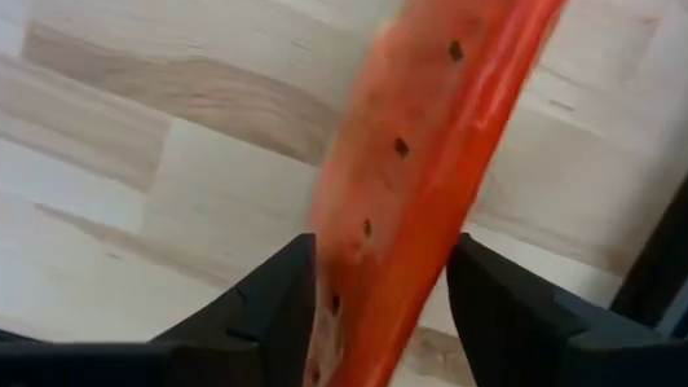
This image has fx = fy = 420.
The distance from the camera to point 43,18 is 13.3 cm.
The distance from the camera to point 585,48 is 14.2 cm.
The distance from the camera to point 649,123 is 14.9 cm.
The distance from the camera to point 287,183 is 15.6 cm.
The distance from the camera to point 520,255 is 16.8 cm.
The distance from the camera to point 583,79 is 14.6 cm.
